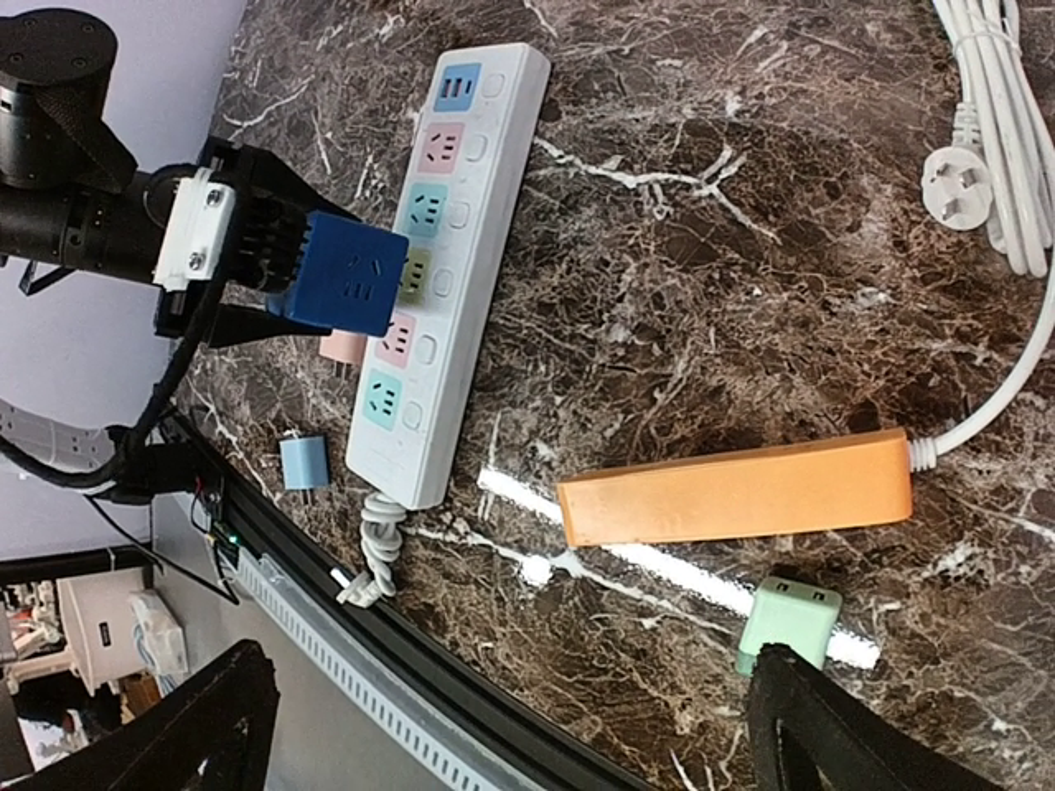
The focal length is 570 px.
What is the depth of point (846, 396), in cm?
22.4
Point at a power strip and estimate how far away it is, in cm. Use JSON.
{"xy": [478, 122], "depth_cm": 31.2}
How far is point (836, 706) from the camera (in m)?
0.067
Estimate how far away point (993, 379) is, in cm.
18.1
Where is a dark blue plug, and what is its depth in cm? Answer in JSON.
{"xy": [346, 289], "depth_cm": 28.9}
